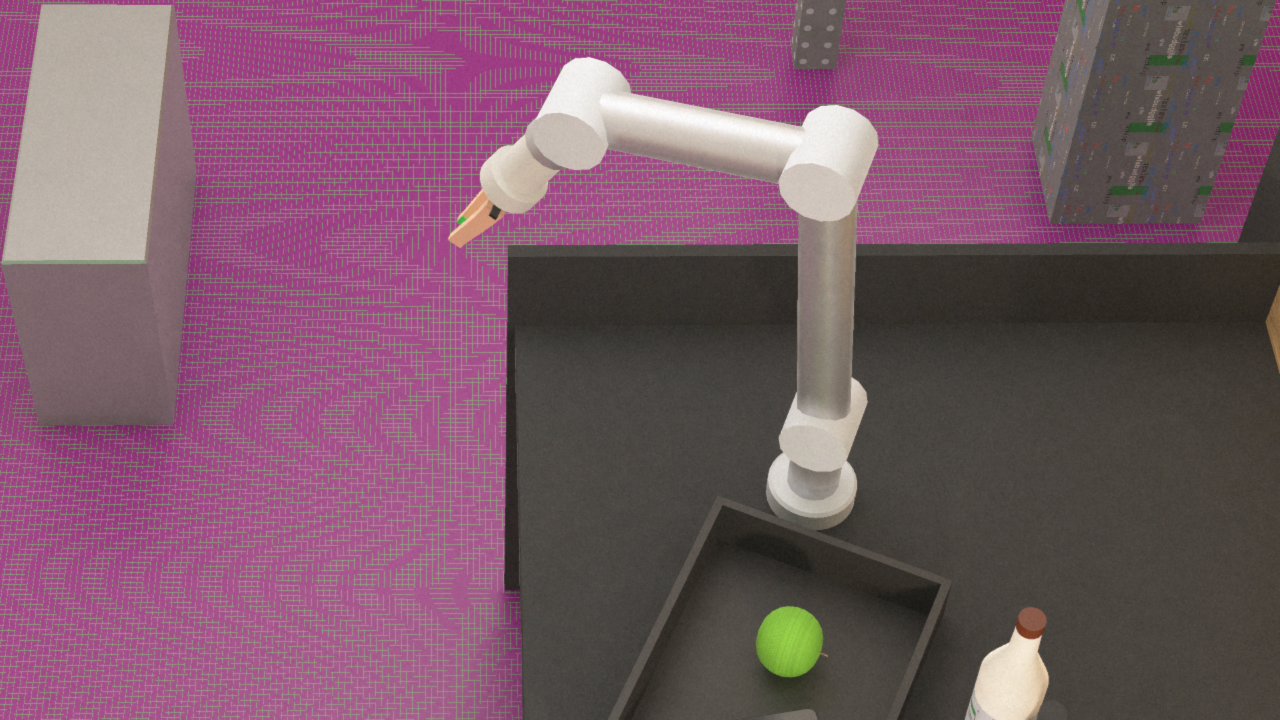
From where the picture was taken, the spot at pixel (x=292, y=135) is about 4.25 m away.
Measured from the camera, the farther of the spot at pixel (x=868, y=300) and the spot at pixel (x=578, y=155) is the spot at pixel (x=868, y=300).
Looking through the camera, the bottle at (x=1012, y=675) is about 2.63 m away.
Straight-line distance, the bottle at (x=1012, y=675) to the spot at pixel (x=760, y=675): 0.36 m.
